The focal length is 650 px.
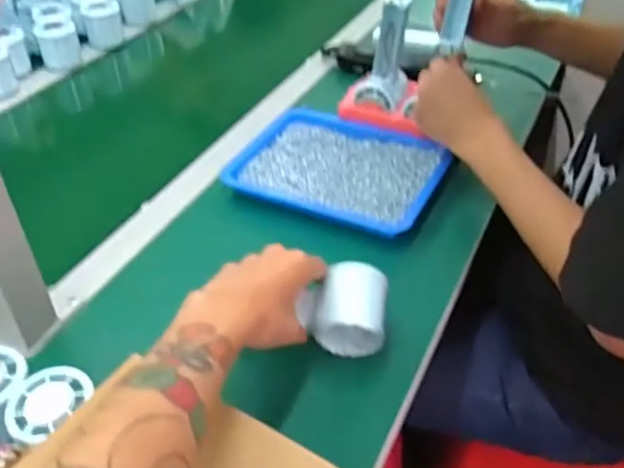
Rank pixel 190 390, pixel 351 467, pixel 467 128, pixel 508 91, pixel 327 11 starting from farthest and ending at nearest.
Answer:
pixel 327 11 > pixel 508 91 > pixel 467 128 > pixel 351 467 > pixel 190 390

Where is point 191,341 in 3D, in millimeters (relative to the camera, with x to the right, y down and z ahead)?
(-68, 61, 366)

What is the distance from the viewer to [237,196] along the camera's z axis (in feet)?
2.293

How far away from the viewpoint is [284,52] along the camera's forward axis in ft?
6.568

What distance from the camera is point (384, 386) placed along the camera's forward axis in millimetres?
510

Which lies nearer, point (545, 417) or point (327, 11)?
point (545, 417)

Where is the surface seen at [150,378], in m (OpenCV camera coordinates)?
(-0.080, 0.071, 0.321)

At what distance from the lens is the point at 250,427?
396 millimetres

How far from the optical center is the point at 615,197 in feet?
1.552

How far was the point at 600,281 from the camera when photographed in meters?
0.512

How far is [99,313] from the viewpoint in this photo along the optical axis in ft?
1.953

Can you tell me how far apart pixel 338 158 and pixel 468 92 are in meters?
0.170

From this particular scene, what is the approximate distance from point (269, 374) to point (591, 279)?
0.273 m

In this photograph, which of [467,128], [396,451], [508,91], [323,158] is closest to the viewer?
[467,128]

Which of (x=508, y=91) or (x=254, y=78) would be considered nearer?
(x=508, y=91)

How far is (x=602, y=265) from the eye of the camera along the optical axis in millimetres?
505

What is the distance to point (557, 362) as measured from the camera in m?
0.648

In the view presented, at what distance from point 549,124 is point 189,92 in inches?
42.09

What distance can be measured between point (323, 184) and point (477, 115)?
178 mm

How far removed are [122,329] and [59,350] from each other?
2.25 inches

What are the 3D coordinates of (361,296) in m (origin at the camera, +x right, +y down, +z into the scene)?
(0.040, 0.050, 0.520)

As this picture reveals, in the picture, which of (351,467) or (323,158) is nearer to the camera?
(351,467)

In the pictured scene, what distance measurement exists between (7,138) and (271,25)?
1.200 metres
